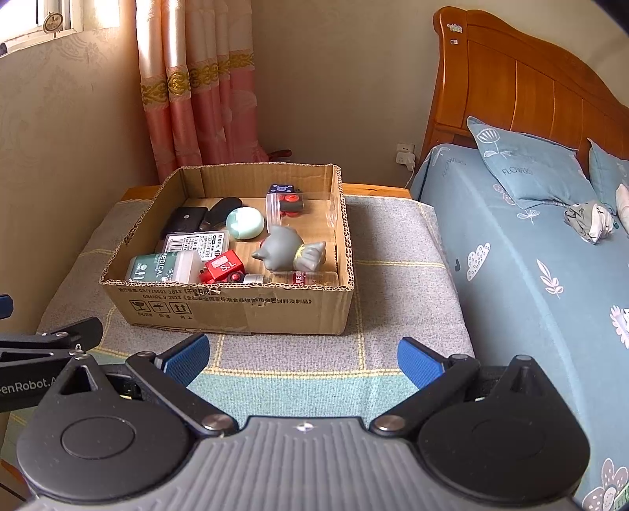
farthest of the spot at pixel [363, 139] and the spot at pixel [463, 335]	spot at pixel [363, 139]
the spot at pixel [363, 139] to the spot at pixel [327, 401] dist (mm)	1229
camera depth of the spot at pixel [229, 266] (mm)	310
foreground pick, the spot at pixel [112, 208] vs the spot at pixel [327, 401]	spot at pixel [327, 401]
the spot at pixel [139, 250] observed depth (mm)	322
